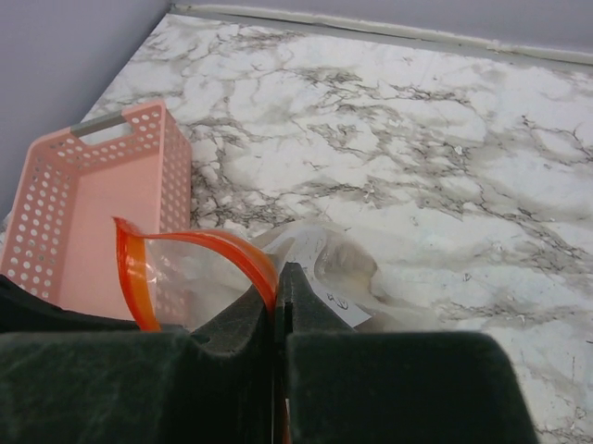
[request] How far away from the viewer does pixel column 338, row 106 sit? [centimetres]
[reply] 49.2 cm
[request] How far does pixel column 267, row 292 lie from the point of view of this shot? [centimetres]
[reply] 10.6 cm
[request] Estimate the distance from the camera to pixel column 551, row 343. [centimetres]
[reply] 31.9 cm
[request] Need the farther of pixel column 459, row 275 and pixel column 17, row 266 from the camera.
[reply] Pixel column 17, row 266
[request] what depth is pixel column 548, row 97 at
[centimetres]
[reply] 41.9 cm
[request] At what distance from the camera does pixel column 515, row 219 appear? [centimetres]
[reply] 37.1 cm
